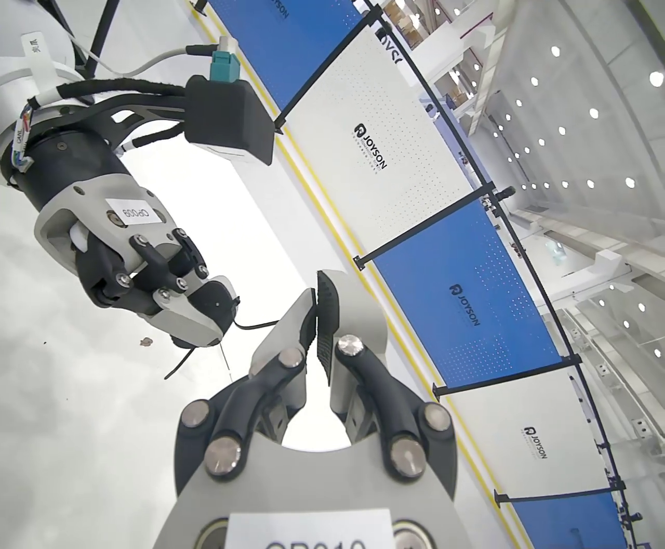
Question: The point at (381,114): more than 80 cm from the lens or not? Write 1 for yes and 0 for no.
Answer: 1

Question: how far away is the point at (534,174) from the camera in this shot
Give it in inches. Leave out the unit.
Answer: 201.9

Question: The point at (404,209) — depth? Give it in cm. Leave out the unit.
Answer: 185.7

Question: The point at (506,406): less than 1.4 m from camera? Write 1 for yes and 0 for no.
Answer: 0

